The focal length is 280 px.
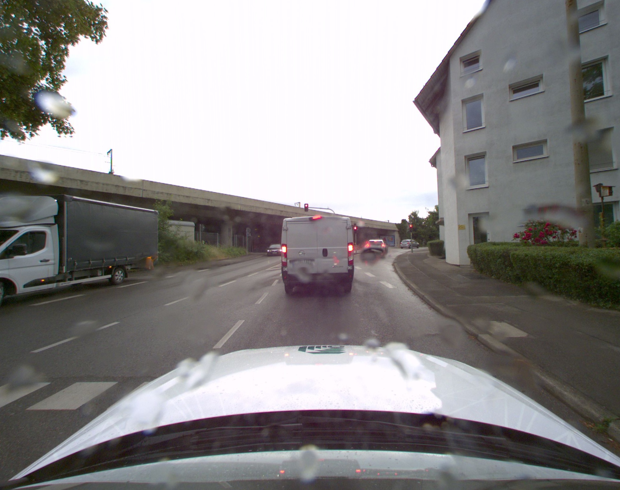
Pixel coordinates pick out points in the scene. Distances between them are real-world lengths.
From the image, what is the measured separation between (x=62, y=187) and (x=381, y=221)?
55.4 meters

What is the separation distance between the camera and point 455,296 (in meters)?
6.71

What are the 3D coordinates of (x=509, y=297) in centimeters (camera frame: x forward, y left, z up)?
(629, -453, -116)

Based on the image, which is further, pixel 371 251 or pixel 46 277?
pixel 371 251

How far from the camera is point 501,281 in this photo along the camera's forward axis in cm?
846

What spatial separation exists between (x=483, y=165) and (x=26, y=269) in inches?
686

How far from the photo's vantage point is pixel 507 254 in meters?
7.95

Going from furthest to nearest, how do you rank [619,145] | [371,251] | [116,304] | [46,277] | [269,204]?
[269,204] → [371,251] → [619,145] → [46,277] → [116,304]

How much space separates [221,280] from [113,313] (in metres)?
5.31

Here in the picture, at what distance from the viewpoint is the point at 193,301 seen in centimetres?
758

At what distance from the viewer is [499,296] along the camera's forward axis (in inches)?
251

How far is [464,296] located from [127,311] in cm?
795

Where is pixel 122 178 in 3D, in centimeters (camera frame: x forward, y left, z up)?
(2679, 1752, 613)

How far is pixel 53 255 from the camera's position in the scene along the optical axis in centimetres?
907

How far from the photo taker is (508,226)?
11.9 m

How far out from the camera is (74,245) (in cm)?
960

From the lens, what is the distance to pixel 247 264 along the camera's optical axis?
21.1 m

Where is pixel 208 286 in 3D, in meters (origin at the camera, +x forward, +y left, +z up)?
(10.39, 3.66, -1.46)

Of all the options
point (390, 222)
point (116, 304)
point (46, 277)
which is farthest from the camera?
point (390, 222)

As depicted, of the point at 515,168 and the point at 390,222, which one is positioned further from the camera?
the point at 390,222

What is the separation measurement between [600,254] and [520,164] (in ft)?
27.3

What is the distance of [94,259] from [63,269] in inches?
50.4

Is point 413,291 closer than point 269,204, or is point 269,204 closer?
point 413,291
